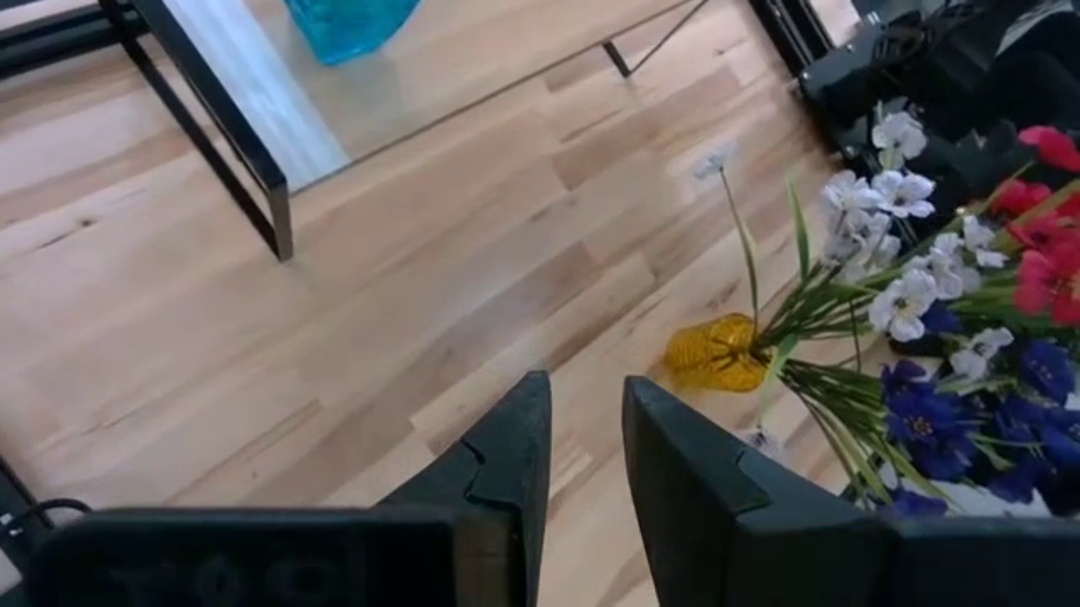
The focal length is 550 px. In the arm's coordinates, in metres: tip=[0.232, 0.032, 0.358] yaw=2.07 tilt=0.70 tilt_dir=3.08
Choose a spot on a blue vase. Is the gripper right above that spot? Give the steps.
Blue vase: at (346, 26)
Spot straight below the gripper: (369, 426)
Error right in the image ~ -0.050 m
Error up in the image ~ 0.207 m
Image right, in the arm's axes = (cos(yaw), sin(yaw)) = (cos(2.07), sin(2.07)) = (-0.479, 0.878)
Image up, in the arm's axes = (-sin(yaw), cos(yaw)) = (-0.878, -0.479)
Move = error right * image right + error up * image up = -0.050 * (-0.479, 0.878) + 0.207 * (-0.878, -0.479) = (-0.158, -0.143) m
New position = tip + move = (0.232, 0.032) + (-0.158, -0.143) = (0.074, -0.111) m
Distance to move = sqrt((-0.158)**2 + (-0.143)**2) = 0.213 m
Lined up (within 0.02 m)? 0.213 >= 0.02, so no
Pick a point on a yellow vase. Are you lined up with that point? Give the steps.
Yellow vase: at (711, 361)
Spot straight below the gripper: (369, 426)
Error right in the image ~ 0.293 m
Error up in the image ~ 0.060 m
Image right, in the arm's axes = (cos(yaw), sin(yaw)) = (cos(2.07), sin(2.07)) = (-0.479, 0.878)
Image up, in the arm's axes = (-sin(yaw), cos(yaw)) = (-0.878, -0.479)
Move = error right * image right + error up * image up = 0.293 * (-0.479, 0.878) + 0.060 * (-0.878, -0.479) = (-0.193, 0.229) m
New position = tip + move = (0.232, 0.032) + (-0.193, 0.229) = (0.039, 0.261) m
Distance to move = sqrt((-0.193)**2 + 0.229**2) = 0.299 m
Lined up (within 0.02 m)? 0.299 >= 0.02, so no
